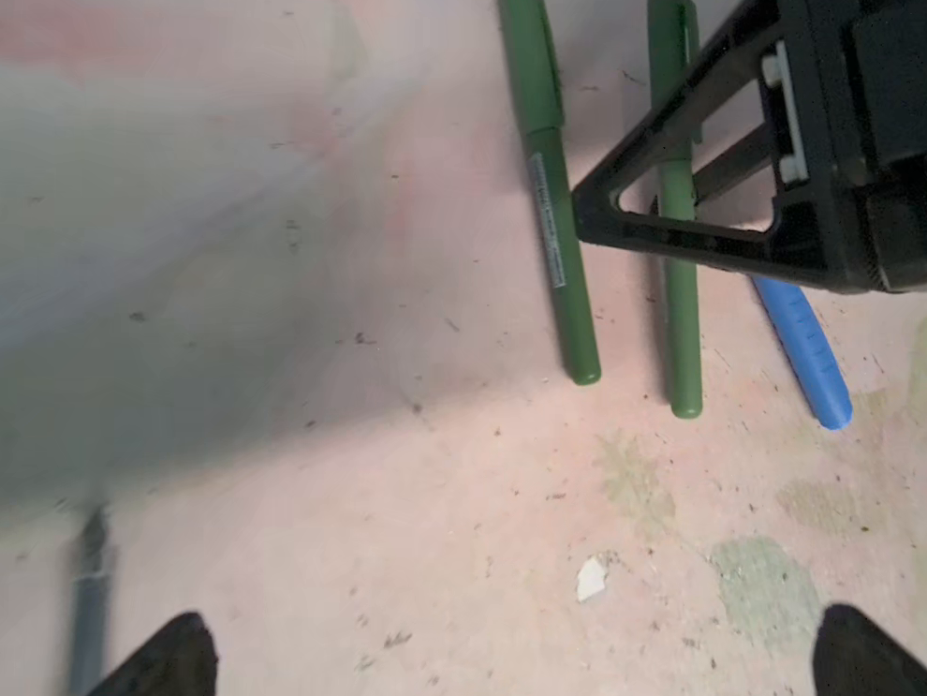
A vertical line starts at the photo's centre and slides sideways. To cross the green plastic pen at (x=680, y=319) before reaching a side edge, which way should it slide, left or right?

right

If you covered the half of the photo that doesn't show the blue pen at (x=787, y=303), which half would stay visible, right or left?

right

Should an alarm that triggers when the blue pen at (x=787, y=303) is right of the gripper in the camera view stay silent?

no

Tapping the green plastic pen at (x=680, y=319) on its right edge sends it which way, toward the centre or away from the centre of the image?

toward the centre

